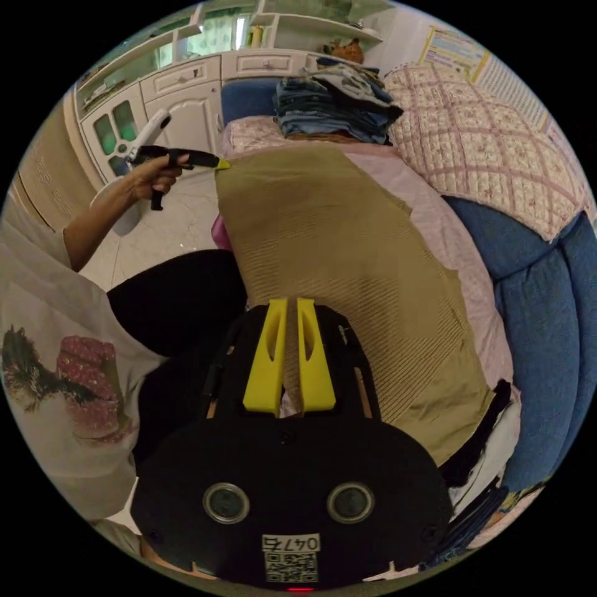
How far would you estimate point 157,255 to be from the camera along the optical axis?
4.130 feet

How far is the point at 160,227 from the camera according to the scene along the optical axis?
136.9cm

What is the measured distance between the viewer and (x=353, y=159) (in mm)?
662

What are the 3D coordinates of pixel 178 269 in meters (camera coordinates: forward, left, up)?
(0.408, 0.334, 0.098)

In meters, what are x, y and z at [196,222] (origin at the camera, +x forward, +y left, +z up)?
(1.423, 1.010, 0.799)

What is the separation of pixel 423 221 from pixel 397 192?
177 millimetres

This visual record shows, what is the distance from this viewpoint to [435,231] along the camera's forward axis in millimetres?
549

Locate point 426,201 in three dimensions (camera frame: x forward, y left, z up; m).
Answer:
(0.611, -0.589, 0.487)

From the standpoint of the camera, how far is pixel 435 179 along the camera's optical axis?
2.078 feet

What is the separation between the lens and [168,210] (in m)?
1.450

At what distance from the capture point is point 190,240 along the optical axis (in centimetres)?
135.3

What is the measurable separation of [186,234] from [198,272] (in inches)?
53.90

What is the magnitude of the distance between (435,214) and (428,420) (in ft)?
2.608

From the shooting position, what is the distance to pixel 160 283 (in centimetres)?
39.2

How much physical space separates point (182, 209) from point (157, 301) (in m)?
1.718

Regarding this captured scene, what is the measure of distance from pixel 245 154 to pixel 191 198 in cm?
144.6

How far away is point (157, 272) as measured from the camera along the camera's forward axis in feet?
1.317

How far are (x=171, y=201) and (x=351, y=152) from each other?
1.983 metres
